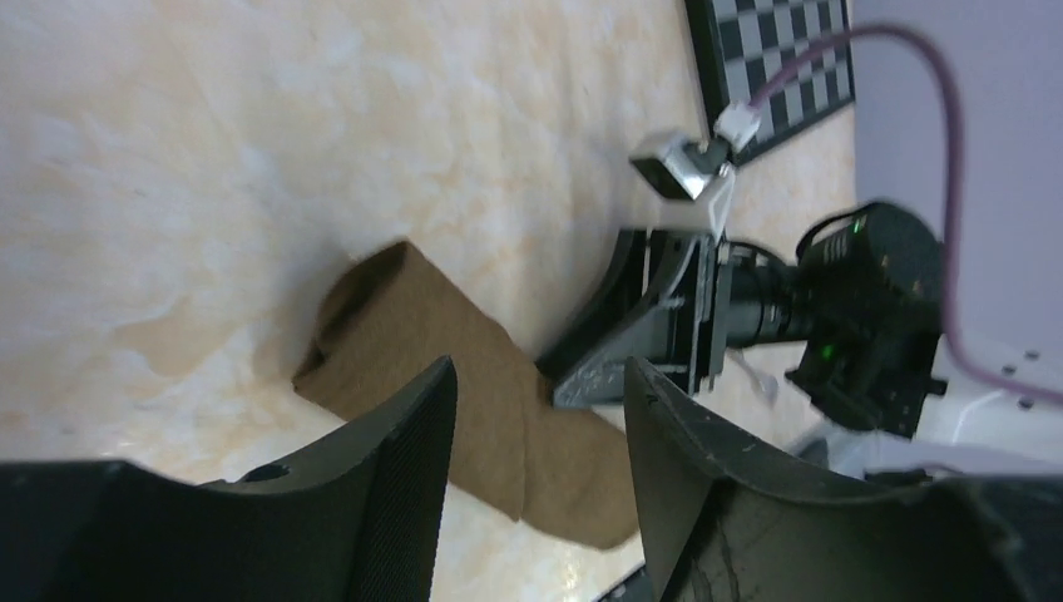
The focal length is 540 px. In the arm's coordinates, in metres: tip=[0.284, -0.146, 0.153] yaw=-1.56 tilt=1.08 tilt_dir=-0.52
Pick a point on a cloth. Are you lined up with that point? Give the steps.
Cloth: pixel (540, 463)
Spot straight below the gripper: (351, 345)
Gap right in the picture ≈ 0.126 m
Gap up in the picture ≈ -0.080 m
Picture right, in the arm's axes = (cos(yaw), sin(yaw)) = (cos(-1.56), sin(-1.56)) = (0.011, -1.000)
Picture up, in the arm's axes = (-sin(yaw), cos(yaw)) = (1.000, 0.011)
Move = gap right · picture right + gap up · picture up = 0.126 · (0.011, -1.000) + (-0.080) · (1.000, 0.011) = (-0.079, -0.127) m
Goal = tip + move = (0.284, -0.146) + (-0.079, -0.127) = (0.205, -0.273) m
Distance to move = √((-0.079)² + (-0.127)²) = 0.150 m
Lined up (within 0.02 m)? 0.150 ≥ 0.02, so no
